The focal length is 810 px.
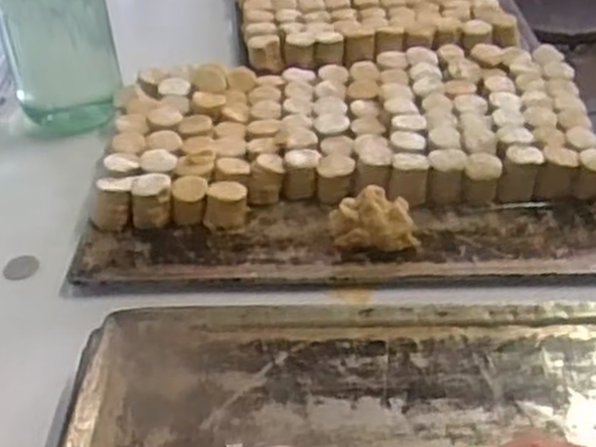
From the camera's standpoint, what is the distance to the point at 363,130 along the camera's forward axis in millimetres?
750

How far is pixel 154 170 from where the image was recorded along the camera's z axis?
27.28 inches

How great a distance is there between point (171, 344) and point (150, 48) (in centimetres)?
101.3

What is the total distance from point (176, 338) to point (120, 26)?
1013 millimetres

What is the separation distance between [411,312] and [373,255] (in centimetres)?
12.9

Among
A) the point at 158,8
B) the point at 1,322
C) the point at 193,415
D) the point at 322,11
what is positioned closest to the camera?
the point at 193,415

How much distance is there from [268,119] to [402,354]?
1.124ft

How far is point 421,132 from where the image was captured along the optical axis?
71.6cm

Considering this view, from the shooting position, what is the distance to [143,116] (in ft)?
2.495

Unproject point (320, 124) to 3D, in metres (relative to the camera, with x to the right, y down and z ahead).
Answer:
(0.021, -0.093, 0.754)

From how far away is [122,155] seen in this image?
70.6 centimetres

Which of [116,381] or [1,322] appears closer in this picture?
[116,381]

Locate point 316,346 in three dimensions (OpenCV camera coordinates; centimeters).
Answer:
(1.2, 7.6, 50.2)

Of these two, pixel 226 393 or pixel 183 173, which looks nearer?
pixel 226 393

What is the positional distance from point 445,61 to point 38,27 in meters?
0.399

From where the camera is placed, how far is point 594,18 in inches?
66.56

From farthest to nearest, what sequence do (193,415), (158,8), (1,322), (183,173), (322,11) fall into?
(158,8), (322,11), (183,173), (1,322), (193,415)

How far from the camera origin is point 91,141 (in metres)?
0.819

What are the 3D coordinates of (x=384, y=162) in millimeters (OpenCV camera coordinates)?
(73, -52, 682)

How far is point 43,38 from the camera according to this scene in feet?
2.539

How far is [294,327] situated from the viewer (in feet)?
1.678

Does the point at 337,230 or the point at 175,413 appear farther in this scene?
the point at 337,230

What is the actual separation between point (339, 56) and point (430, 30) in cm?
10.7
